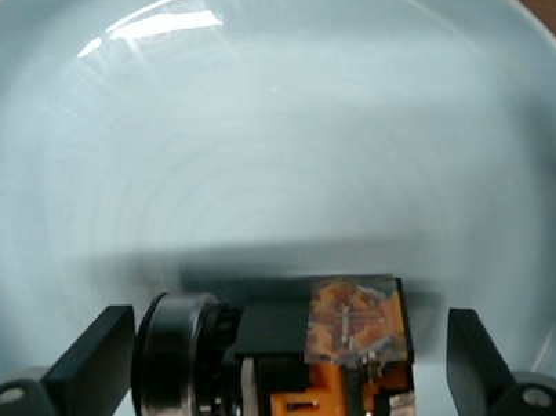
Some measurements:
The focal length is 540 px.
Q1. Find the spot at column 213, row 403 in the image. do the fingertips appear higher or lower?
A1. In the image, the fingertips appear higher than the spot at column 213, row 403.

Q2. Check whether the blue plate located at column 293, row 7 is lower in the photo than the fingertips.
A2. No.

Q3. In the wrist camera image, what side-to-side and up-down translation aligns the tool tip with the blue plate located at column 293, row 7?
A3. Approximately 3 mm to the right and 95 mm up.

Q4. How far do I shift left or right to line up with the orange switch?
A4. Something like 10 mm to the right.

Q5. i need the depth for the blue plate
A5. The depth is 125 mm.

